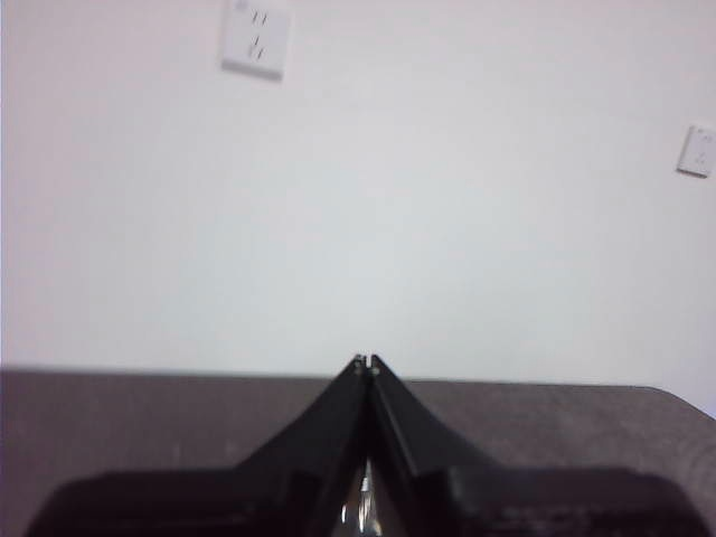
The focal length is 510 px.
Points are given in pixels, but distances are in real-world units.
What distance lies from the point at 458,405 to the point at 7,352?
0.70 meters

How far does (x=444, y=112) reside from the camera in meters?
0.82

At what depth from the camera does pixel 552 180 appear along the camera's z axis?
0.91 meters

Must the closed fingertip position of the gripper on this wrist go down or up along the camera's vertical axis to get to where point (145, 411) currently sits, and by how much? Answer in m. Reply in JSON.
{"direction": "down", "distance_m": 0.166}

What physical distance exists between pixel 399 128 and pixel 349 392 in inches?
29.34

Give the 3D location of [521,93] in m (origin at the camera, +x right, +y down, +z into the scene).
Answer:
(0.257, -0.291, 0.845)

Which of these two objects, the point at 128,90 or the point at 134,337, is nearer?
the point at 128,90

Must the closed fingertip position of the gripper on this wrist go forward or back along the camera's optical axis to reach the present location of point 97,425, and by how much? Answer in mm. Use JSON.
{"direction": "forward", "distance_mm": 511}

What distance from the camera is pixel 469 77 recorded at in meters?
0.81

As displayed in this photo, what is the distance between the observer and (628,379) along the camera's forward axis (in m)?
1.11

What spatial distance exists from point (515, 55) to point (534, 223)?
0.29m

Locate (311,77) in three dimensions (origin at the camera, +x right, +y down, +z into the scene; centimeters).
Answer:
(-8.1, -28.2, 74.8)

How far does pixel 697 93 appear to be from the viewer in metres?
0.93

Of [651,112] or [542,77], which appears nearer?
[542,77]

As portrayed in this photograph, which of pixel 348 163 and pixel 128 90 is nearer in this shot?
pixel 128 90

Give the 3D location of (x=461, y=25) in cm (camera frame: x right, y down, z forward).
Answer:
(14.6, -37.6, 78.7)

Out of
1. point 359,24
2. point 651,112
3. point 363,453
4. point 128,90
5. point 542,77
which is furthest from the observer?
point 651,112

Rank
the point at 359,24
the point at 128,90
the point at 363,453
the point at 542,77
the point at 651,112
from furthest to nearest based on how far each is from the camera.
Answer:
1. the point at 651,112
2. the point at 542,77
3. the point at 359,24
4. the point at 128,90
5. the point at 363,453

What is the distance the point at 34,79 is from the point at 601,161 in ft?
2.93

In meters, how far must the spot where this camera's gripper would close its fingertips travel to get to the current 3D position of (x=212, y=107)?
0.68

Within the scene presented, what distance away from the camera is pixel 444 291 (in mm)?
920

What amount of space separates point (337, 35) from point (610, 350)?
0.82m

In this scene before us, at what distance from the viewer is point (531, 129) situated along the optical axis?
867 millimetres

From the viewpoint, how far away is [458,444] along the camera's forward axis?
0.09 meters

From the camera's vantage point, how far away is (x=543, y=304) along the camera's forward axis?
98.5cm

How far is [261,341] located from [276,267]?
5.17 inches

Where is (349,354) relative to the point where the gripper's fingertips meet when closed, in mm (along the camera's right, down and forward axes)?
(-30, 126, 777)
